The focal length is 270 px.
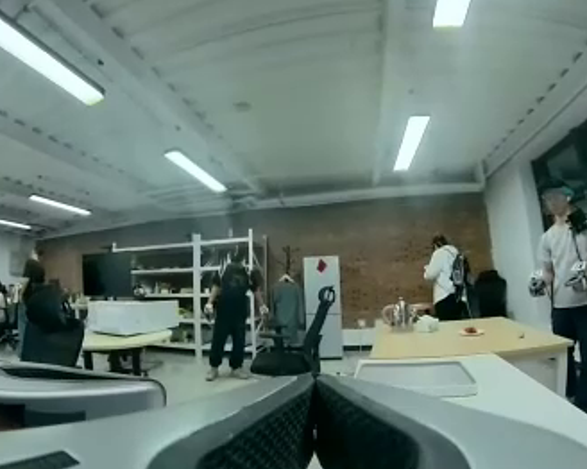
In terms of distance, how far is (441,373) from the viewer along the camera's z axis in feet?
2.570

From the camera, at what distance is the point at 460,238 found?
3.906m

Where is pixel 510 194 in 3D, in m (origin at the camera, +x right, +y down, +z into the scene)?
(3.047, -0.599, 3.111)

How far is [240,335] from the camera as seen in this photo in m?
3.067

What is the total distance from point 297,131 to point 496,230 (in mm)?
3354

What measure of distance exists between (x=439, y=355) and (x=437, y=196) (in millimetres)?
3730

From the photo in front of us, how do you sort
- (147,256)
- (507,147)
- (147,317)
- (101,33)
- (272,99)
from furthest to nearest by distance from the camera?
(147,256) → (507,147) → (272,99) → (147,317) → (101,33)

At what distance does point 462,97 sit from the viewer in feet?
7.500

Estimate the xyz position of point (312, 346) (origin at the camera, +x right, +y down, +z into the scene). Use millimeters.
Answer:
(151, 955, 2188)

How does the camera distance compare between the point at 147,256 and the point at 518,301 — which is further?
the point at 147,256

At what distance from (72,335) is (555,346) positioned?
6.862 feet

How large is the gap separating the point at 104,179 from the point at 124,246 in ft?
7.877

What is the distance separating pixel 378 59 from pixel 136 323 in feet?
9.459

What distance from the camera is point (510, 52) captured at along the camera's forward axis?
160.0 centimetres

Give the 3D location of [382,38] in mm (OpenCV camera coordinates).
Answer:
(615, -1433, 1658)

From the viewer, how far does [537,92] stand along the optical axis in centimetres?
195.5

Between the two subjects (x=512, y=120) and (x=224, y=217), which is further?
(x=224, y=217)

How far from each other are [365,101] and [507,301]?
11.553 ft

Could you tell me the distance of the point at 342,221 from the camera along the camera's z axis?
4498 millimetres

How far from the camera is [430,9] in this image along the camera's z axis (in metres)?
1.405

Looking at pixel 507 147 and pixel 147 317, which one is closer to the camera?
pixel 147 317

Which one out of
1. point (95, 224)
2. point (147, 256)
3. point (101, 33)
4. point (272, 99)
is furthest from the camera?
point (95, 224)

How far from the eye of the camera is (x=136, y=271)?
464.5cm
